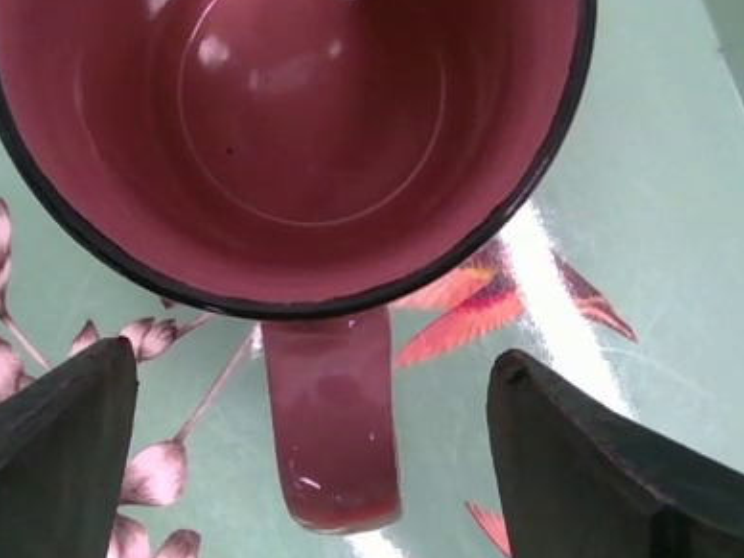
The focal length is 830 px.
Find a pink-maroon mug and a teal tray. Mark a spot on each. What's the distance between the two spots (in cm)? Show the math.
Pink-maroon mug: pixel (313, 186), depth ≈ 21.5 cm
Teal tray: pixel (714, 309), depth ≈ 23.3 cm
Difference in the image plane ≈ 11.8 cm
Depth difference = 23.3 − 21.5 = 1.8 cm
Straight-line distance = √(difference in the image plane² + depth difference²) = √(11.8² + 1.8²) = 11.9 cm
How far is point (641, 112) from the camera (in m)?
0.229
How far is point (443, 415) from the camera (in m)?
0.238
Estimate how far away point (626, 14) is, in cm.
22.6
